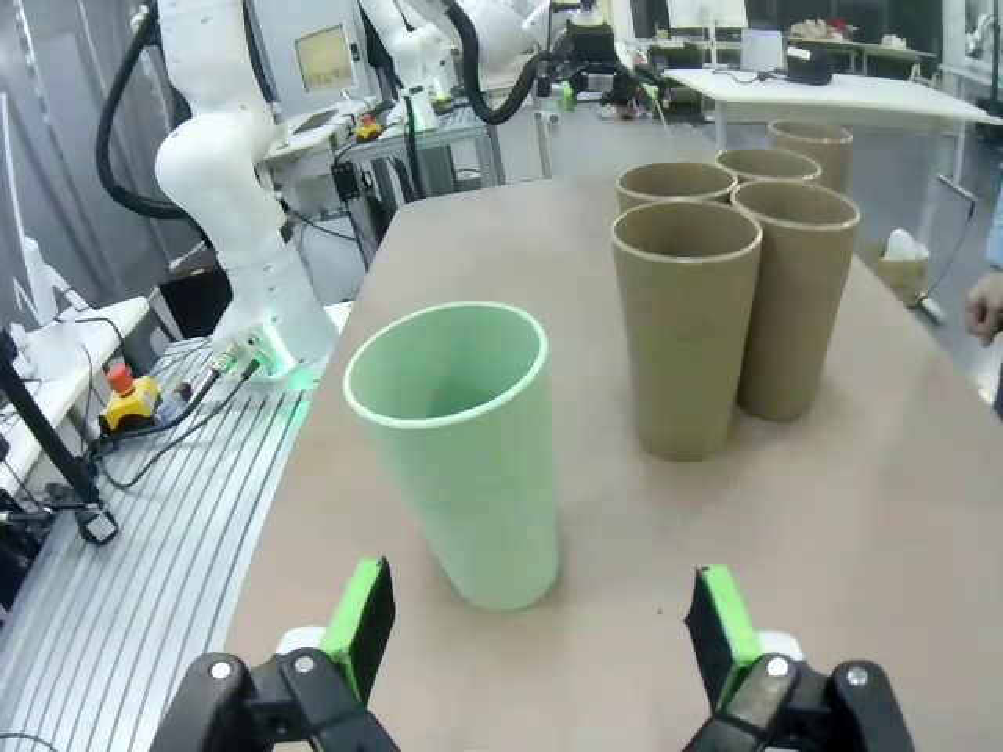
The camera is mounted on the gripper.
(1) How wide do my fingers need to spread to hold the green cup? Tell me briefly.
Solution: About 7.4 cm.
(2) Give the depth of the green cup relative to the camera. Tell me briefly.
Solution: I'd estimate 21.3 cm.
